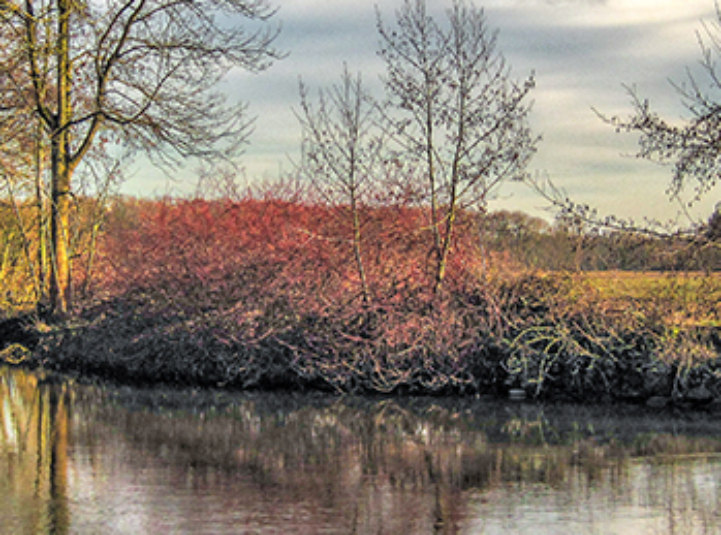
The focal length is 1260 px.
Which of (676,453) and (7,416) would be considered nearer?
(676,453)

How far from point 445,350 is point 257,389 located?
3.27 meters

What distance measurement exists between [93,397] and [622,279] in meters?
8.03

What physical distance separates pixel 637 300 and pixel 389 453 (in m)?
6.00

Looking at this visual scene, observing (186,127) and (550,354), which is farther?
(186,127)

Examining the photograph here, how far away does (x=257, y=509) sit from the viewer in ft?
34.3

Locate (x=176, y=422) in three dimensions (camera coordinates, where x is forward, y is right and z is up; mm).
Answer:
(16375, -2391, -2008)

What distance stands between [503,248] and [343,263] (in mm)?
2511

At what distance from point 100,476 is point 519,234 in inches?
371

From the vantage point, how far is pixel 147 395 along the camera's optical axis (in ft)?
64.1

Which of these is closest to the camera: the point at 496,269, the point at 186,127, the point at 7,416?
the point at 7,416

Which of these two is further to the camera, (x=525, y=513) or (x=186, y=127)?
(x=186, y=127)

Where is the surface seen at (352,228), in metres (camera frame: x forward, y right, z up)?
(20.39, -0.14, 0.64)

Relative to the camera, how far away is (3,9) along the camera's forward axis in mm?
7205

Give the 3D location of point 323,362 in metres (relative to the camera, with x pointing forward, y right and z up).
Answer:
(19.72, -0.59, -1.48)

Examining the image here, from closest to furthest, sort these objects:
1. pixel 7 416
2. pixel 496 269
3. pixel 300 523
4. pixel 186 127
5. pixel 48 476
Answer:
pixel 300 523, pixel 48 476, pixel 7 416, pixel 496 269, pixel 186 127

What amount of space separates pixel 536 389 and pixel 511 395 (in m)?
0.55

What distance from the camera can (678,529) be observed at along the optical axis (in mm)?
9906

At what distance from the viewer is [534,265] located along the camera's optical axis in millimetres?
19383

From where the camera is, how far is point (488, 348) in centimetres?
1924

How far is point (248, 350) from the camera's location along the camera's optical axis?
20.2 metres

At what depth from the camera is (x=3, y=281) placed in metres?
28.2

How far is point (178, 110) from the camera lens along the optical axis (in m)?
24.2
